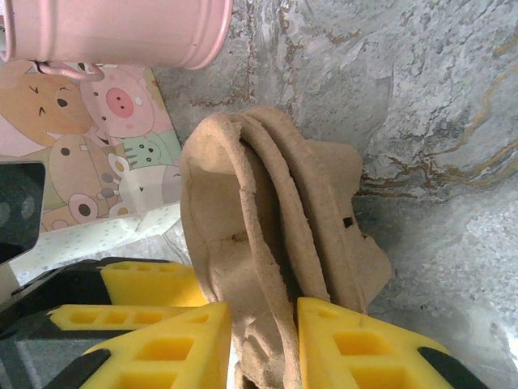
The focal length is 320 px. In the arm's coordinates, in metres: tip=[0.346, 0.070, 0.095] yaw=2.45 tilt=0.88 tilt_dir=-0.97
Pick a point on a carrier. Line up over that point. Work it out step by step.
Carrier: at (275, 227)
Spot straight below the gripper: (368, 258)
Gap right in the picture ≈ -0.002 m
Gap up in the picture ≈ 0.024 m
Picture right, in the arm's axes = (cos(yaw), sin(yaw)) = (cos(2.45), sin(2.45)) = (-0.770, 0.638)
Picture up, in the arm's axes = (-sin(yaw), cos(yaw)) = (-0.638, -0.770)
Move = gap right × picture right + gap up × picture up = -0.002 × (-0.770, 0.638) + 0.024 × (-0.638, -0.770) = (-0.014, -0.020) m
New position = tip + move = (0.346, 0.070) + (-0.014, -0.020) = (0.332, 0.050) m
Distance to move = √((-0.014)² + (-0.020)²) = 0.024 m
Lined up before moving (within 0.02 m)? 0.024 ≥ 0.02, so no
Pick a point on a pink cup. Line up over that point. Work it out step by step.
Pink cup: at (113, 32)
Spot straight below the gripper: (368, 258)
Gap right in the picture ≈ -0.127 m
Gap up in the picture ≈ 0.103 m
Picture right, in the arm's axes = (cos(yaw), sin(yaw)) = (cos(2.45), sin(2.45)) = (-0.770, 0.638)
Picture up, in the arm's axes = (-sin(yaw), cos(yaw)) = (-0.638, -0.770)
Move = gap right × picture right + gap up × picture up = -0.127 × (-0.770, 0.638) + 0.103 × (-0.638, -0.770) = (0.032, -0.160) m
New position = tip + move = (0.346, 0.070) + (0.032, -0.160) = (0.378, -0.090) m
Distance to move = √(0.032² + (-0.160)²) = 0.163 m
Lined up before moving (within 0.02 m)? 0.163 ≥ 0.02, so no
